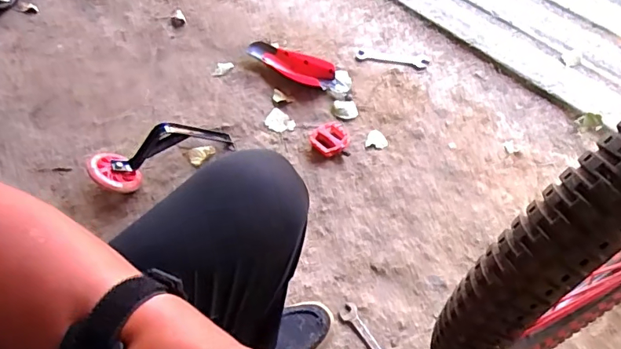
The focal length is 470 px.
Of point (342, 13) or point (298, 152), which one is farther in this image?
point (342, 13)

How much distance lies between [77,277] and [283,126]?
84.7 cm

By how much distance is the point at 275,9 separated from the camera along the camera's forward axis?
4.241 feet

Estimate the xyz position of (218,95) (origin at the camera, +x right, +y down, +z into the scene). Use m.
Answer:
(-0.220, -0.191, 1.149)

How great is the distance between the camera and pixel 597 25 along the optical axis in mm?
1191

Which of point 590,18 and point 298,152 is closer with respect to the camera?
point 298,152

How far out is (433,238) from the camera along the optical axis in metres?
0.89

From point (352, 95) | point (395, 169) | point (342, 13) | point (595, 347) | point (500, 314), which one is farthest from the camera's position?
point (342, 13)

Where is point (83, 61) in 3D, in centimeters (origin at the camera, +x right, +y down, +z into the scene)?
(-58.4, -29.2, 123.7)

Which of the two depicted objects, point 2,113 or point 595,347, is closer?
point 595,347

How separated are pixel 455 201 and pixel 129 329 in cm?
78.9

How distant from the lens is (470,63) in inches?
44.63

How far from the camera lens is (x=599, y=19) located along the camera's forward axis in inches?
47.07

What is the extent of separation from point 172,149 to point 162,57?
359 mm

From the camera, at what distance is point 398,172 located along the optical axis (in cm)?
99.8

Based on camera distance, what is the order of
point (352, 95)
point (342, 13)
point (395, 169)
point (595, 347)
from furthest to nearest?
point (342, 13) > point (352, 95) > point (395, 169) > point (595, 347)

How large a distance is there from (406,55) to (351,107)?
220mm

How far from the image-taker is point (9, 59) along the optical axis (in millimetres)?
1269

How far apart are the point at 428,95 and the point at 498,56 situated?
20.4 cm

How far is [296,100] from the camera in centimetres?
113.3

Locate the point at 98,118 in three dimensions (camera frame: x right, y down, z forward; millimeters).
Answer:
(-488, -129, 1107)

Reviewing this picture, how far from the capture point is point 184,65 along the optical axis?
121.3cm

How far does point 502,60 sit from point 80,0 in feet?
3.89
